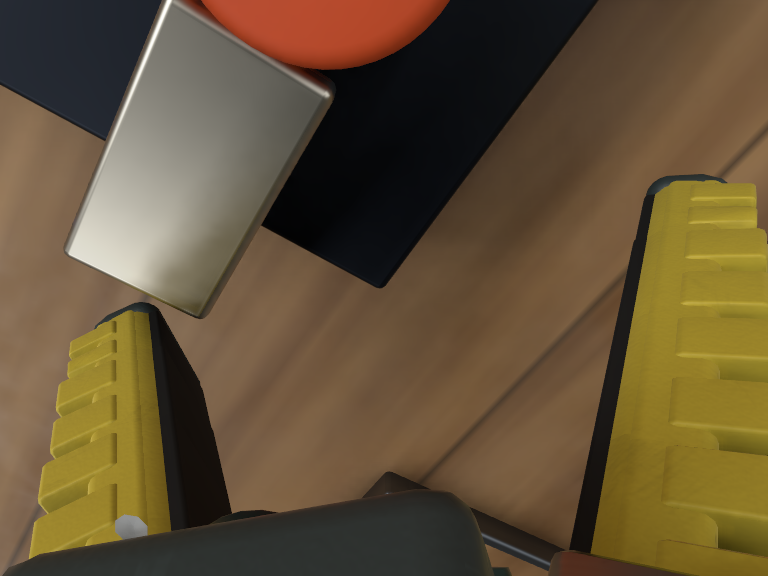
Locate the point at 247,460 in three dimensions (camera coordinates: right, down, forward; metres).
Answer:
(-0.051, 0.065, 0.234)

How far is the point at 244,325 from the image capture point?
201mm

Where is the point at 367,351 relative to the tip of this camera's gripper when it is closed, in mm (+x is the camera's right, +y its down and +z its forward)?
(-9, 19, 64)

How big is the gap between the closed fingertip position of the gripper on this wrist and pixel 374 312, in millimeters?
56

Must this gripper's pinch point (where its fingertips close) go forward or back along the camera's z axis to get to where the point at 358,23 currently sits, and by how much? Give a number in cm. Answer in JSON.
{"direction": "back", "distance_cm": 5.2}

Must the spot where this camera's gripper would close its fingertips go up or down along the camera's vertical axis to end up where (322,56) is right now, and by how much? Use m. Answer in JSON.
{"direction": "up", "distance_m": 0.036}

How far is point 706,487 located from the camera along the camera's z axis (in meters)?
0.07

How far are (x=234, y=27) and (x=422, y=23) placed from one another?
2.8 cm

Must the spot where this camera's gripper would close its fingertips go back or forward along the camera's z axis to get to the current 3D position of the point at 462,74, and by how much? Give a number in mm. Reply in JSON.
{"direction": "back", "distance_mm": 18}

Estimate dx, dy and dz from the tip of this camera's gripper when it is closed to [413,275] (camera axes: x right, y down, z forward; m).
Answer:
(0.005, -0.006, 0.048)

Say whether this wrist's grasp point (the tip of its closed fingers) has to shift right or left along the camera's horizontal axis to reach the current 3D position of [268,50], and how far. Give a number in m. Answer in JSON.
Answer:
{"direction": "left", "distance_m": 0.021}

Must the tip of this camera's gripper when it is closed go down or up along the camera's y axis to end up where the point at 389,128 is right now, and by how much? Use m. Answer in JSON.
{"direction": "up", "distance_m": 0.035}

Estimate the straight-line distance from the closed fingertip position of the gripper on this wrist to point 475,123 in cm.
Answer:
4.1

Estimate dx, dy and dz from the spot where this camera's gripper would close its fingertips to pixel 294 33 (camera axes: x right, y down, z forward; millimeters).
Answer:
(-17, -39, -52)

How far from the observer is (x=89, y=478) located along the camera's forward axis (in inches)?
3.75

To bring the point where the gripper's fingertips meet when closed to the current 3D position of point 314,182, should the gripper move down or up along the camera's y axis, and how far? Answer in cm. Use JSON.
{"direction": "up", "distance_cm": 2.5}

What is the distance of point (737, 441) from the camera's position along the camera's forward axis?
71mm

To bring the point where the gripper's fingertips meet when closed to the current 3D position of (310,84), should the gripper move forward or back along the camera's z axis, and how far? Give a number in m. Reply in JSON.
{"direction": "back", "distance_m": 0.042}
